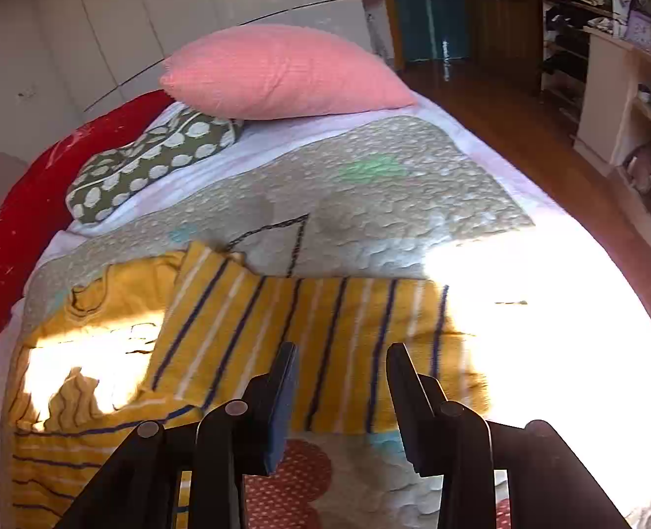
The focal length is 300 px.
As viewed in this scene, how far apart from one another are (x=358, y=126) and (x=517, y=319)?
1.227 ft

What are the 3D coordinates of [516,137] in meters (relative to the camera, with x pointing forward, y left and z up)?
(1.154, -0.907, 0.620)

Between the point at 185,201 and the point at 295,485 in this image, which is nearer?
the point at 295,485

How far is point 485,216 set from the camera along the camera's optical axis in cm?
25.2

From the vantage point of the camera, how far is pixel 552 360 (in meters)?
0.166

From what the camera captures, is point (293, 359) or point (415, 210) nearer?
point (293, 359)

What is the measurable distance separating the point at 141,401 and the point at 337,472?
0.189m

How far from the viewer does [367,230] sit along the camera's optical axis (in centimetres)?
27.9

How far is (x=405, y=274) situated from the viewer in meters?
0.244

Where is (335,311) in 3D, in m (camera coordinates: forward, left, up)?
(0.240, -0.008, -0.038)

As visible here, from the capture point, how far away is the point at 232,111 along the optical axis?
39.8cm

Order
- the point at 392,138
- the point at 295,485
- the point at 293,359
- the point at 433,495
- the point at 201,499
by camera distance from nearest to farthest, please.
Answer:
the point at 201,499 < the point at 293,359 < the point at 433,495 < the point at 295,485 < the point at 392,138

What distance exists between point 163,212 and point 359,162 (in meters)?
0.317

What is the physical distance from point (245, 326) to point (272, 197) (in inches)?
6.79

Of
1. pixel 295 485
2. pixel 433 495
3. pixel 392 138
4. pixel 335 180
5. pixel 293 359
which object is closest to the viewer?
pixel 293 359

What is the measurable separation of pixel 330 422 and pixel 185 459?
0.469 feet

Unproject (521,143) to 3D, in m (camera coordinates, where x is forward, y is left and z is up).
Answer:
(1.120, -0.906, 0.579)

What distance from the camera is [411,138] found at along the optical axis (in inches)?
14.85

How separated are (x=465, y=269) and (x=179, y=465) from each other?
0.233 m

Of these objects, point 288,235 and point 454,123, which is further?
point 454,123

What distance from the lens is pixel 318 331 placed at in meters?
0.234

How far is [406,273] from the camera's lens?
245 millimetres

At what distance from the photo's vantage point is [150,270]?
317 millimetres
